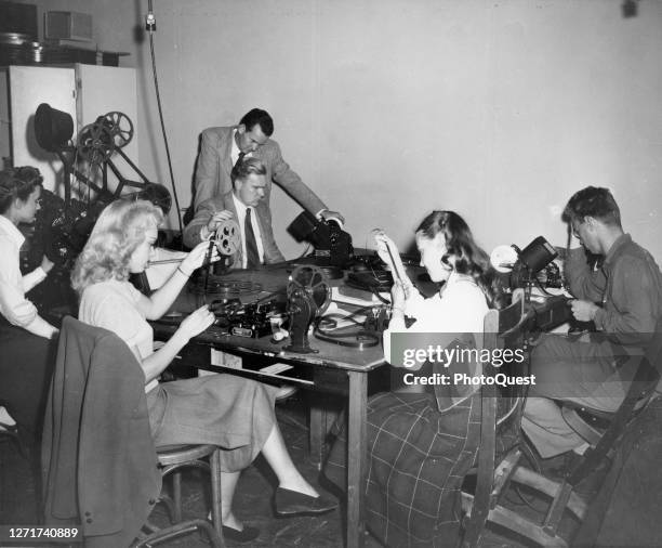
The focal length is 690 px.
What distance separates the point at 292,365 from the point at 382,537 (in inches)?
28.3

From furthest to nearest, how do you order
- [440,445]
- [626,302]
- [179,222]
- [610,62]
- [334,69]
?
[179,222]
[334,69]
[610,62]
[626,302]
[440,445]

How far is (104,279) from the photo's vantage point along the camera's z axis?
2.38 metres

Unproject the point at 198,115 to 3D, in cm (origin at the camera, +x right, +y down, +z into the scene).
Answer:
(-109, -131, 569)

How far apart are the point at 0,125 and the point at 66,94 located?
667 mm

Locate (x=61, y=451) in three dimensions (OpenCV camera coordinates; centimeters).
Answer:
(-78, 51, 199)

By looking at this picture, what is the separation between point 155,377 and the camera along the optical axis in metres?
2.37

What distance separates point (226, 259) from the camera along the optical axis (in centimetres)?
355

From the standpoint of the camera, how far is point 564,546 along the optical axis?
2.23m

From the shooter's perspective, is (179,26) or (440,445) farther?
(179,26)

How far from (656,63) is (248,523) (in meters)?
3.30

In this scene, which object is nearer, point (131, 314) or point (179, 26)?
point (131, 314)

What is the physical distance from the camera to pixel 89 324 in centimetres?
213

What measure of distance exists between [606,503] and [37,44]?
16.6ft

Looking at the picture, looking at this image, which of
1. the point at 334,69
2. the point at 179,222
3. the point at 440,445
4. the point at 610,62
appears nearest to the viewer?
the point at 440,445

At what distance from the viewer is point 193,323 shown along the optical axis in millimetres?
2348

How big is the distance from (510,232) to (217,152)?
209 centimetres

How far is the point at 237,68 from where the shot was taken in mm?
5410

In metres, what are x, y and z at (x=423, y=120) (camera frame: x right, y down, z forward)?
(0.64, -1.05, 4.75)

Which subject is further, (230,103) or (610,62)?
(230,103)

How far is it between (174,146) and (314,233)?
2.30 meters

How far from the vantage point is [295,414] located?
152 inches

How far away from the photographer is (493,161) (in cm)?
452
